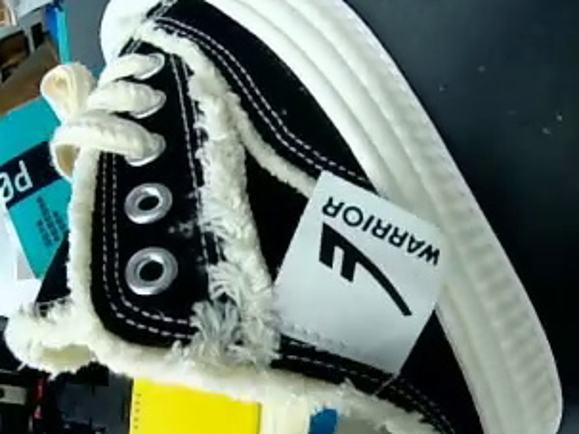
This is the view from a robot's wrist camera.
Has the thick white rubber sole located at (450, 218) got more than 0.06 m of space between it and the camera?
yes
Estimate the camera's range to the surface at (81, 390).
0.130 m
I need to know: is the surface at (379, 245) over 0.06 m from the camera?
yes
Is it the surface at (343, 41) or the surface at (503, 65) that's closer to the camera?
the surface at (503, 65)
Depth reading at the surface at (362, 73)?
0.108 m
Give me the range from the camera to the surface at (199, 341).
0.075 m
